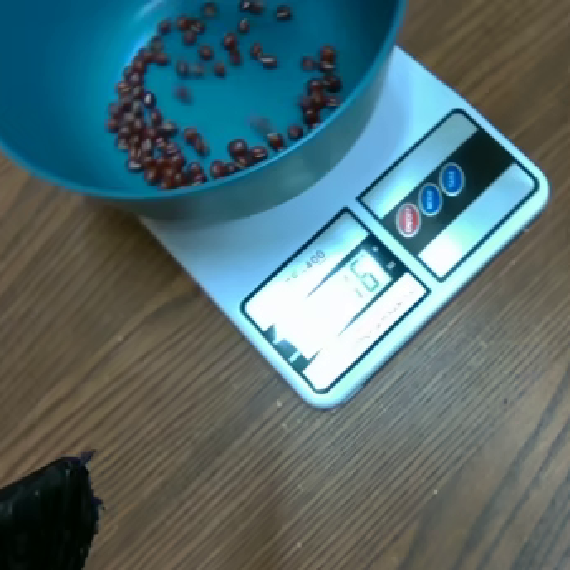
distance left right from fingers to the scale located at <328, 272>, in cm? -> left by 1.3cm
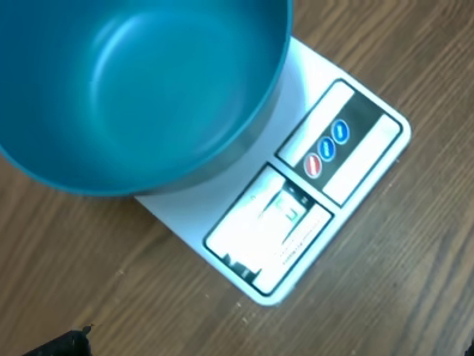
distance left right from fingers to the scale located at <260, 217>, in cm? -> left by 1.4cm
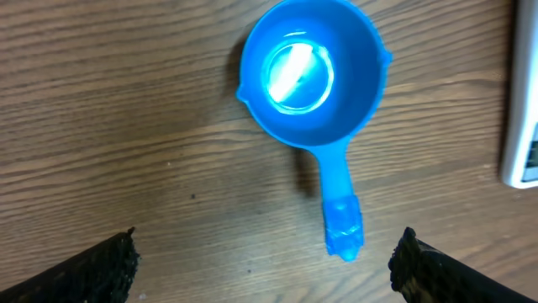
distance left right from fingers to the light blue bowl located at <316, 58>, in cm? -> right by 3.4cm
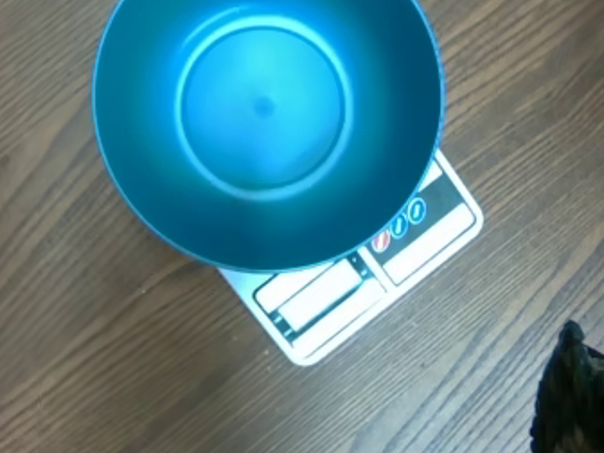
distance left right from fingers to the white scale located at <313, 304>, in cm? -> right by 2.7cm
